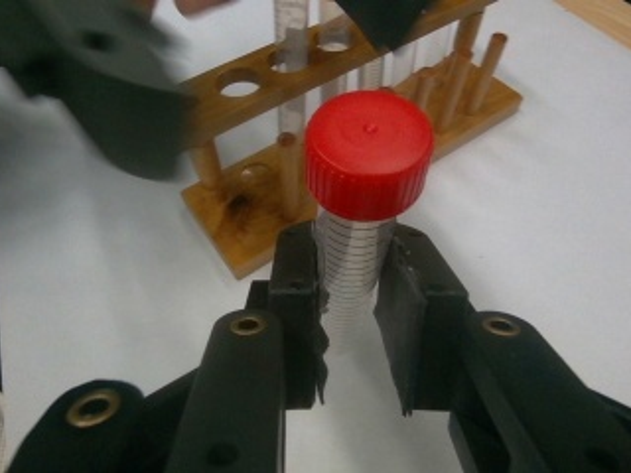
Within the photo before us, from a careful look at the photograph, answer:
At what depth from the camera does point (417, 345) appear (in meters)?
0.076

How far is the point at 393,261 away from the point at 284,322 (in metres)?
0.026

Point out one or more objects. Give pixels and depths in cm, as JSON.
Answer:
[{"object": "wooden rack", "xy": [290, 176], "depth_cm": 21.7}]

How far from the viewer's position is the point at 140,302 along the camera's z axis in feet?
0.769

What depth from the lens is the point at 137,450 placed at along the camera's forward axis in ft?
0.179

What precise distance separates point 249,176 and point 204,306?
8.5 cm

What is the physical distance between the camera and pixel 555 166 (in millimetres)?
289

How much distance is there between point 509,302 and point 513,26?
10.97 inches

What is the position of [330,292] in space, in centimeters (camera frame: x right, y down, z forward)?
(0.3, 1.2, 9.5)

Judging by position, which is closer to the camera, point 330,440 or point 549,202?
point 330,440

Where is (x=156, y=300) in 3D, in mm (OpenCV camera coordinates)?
(-88, 35, 235)

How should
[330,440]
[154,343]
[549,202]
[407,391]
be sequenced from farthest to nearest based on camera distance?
[549,202]
[154,343]
[330,440]
[407,391]

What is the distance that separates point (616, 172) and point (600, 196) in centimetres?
2.7

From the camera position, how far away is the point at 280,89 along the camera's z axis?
8.02 inches

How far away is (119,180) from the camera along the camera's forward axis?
0.936ft

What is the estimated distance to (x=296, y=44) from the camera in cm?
20.6

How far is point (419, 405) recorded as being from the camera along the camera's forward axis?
0.267 feet

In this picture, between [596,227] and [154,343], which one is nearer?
[154,343]
